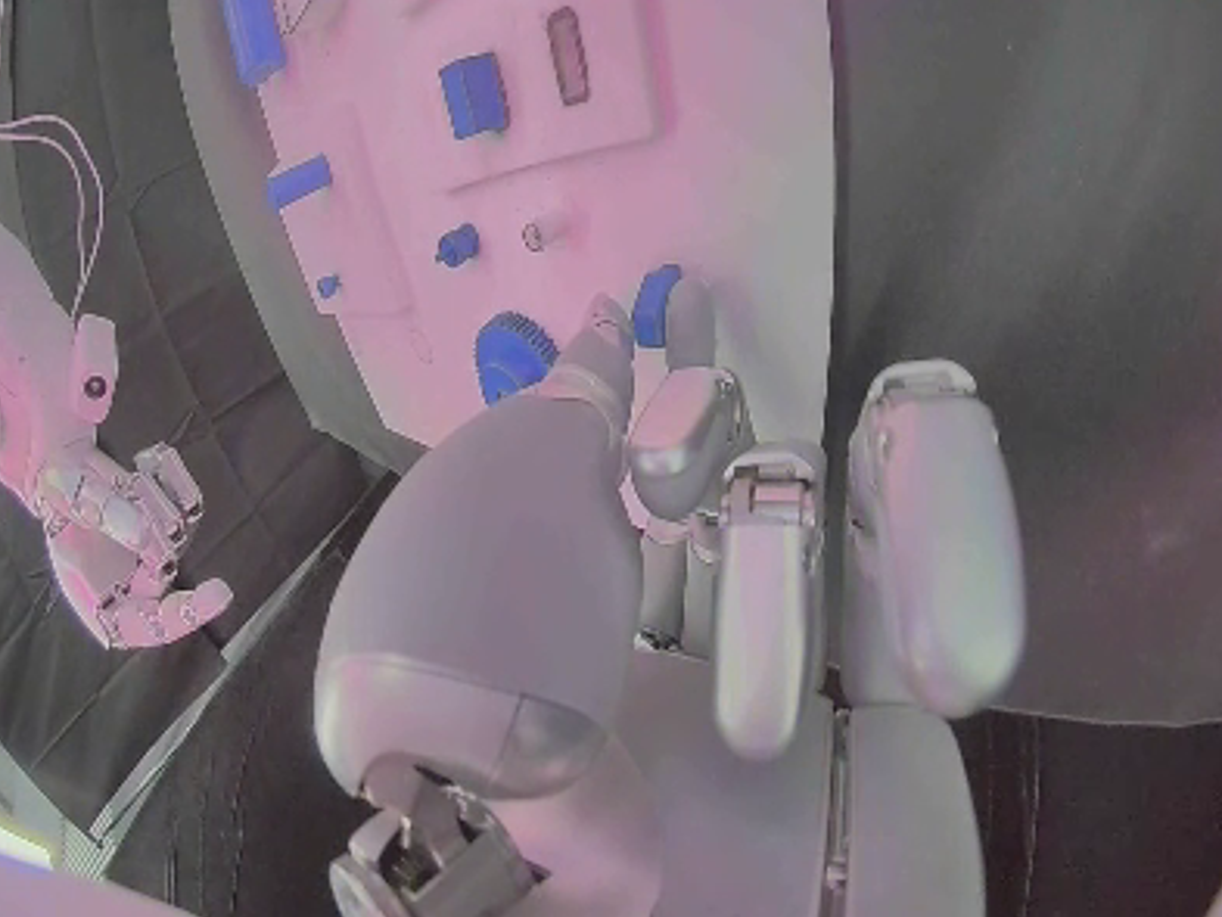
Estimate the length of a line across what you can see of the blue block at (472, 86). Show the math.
Actual size ≈ 2.1 cm
Edges: (466, 61), (484, 131)
Size in the image = sqrt((484 - 466)^2 + (131 - 61)^2) = 72 px
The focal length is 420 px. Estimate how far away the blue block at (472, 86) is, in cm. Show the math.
Distance = focal length * actual size / size in the image = 420 * 2.1 / 72 = 12.2 cm
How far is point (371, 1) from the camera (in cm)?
14.2
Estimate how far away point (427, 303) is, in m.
0.235
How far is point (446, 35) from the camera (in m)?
0.133
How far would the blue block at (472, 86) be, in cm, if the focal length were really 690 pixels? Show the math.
Distance = focal length * actual size / size in the image = 690 * 2.1 / 72 = 20.1 cm
